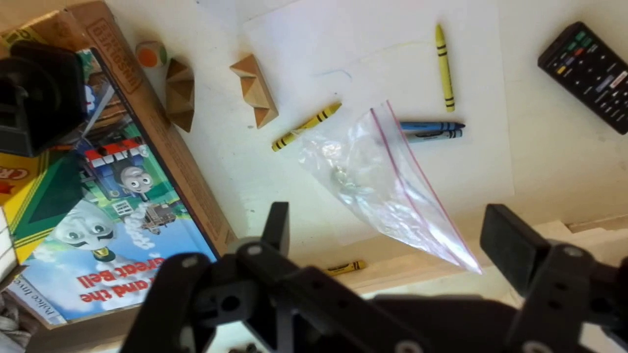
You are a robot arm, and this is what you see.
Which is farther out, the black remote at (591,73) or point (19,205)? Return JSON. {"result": "black remote at (591,73)"}
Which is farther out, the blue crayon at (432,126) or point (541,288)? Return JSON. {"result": "blue crayon at (432,126)"}
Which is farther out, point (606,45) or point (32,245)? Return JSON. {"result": "point (606,45)"}
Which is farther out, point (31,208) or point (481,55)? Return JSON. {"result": "point (481,55)"}
